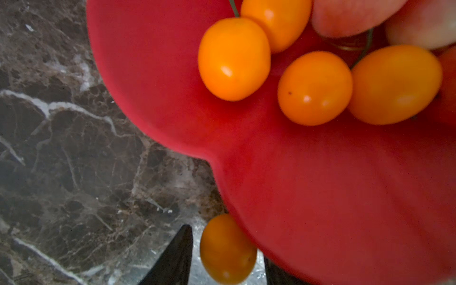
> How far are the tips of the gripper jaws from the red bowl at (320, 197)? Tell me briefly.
The separation between the fingertips and the red bowl at (320, 197) measures 5.5 cm.
